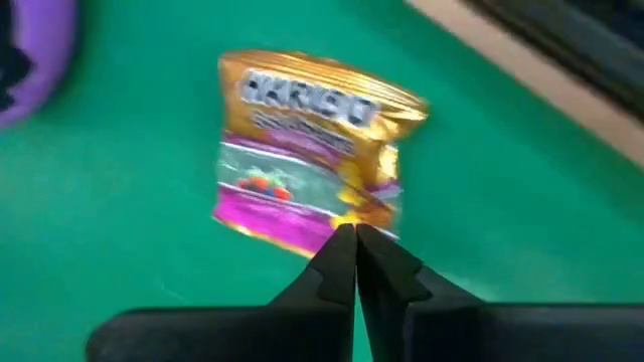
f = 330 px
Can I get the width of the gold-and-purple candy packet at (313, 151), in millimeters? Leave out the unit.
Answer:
68
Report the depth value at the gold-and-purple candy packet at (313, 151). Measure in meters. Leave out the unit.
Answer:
0.114
